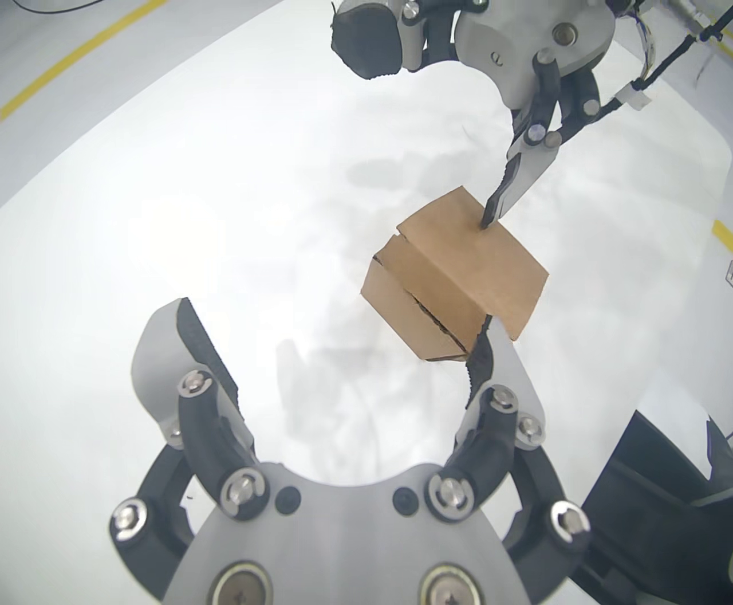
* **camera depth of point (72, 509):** 18.8 cm
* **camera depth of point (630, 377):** 24.0 cm
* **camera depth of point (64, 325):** 21.8 cm
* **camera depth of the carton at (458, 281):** 14.6 cm
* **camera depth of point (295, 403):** 21.8 cm
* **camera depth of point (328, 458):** 21.1 cm
